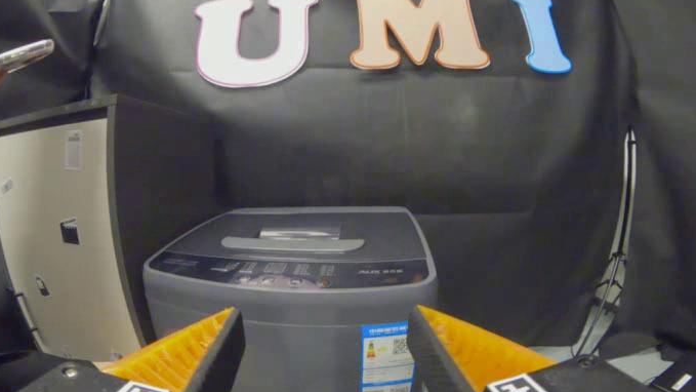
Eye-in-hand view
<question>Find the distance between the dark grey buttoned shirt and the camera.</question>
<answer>I don't see a dark grey buttoned shirt.</answer>
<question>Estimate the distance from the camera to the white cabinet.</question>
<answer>Maybe 0.340 metres.</answer>
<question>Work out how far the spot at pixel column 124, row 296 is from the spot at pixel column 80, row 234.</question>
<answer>Close to 0.112 metres.</answer>
